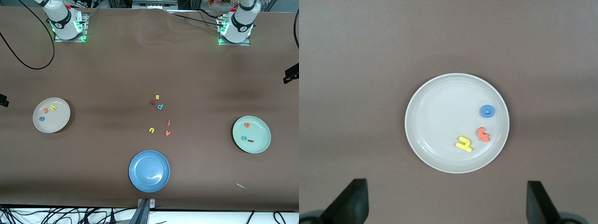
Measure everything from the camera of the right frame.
Straight-line range from the fingertips to the beige plate at (437, 115): 37.1 centimetres.
